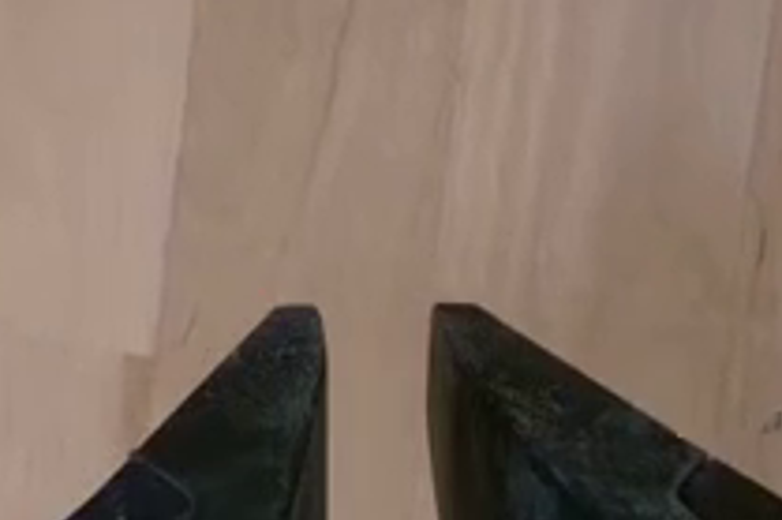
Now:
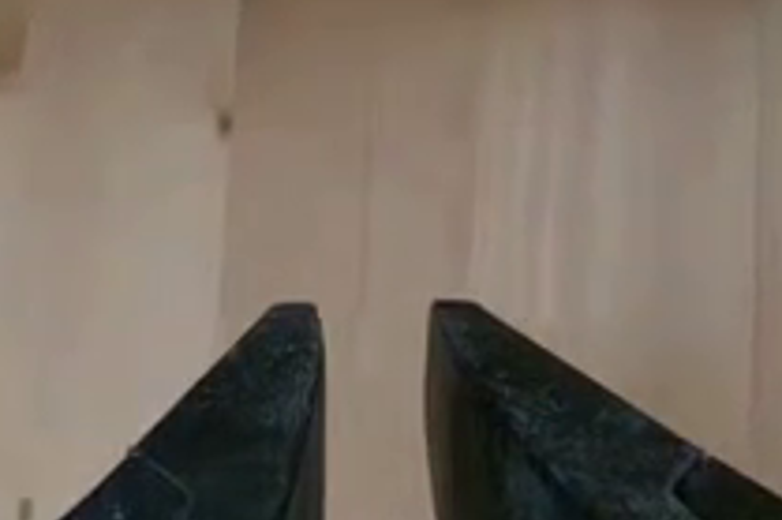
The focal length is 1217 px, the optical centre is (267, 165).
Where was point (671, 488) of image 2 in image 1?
on the gripper
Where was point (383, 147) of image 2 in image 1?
out of view
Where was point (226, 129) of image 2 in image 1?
out of view
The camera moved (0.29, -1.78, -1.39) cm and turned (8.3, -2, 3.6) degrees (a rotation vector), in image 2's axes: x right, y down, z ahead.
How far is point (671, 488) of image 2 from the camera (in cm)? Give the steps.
Same point in image 1: it moves with the camera, so can't triangulate
Depth by eye ≈ 7.0 cm
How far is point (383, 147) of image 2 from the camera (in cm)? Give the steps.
Same point in image 1: out of view, so can't triangulate
Depth by eye ≈ 21.9 cm
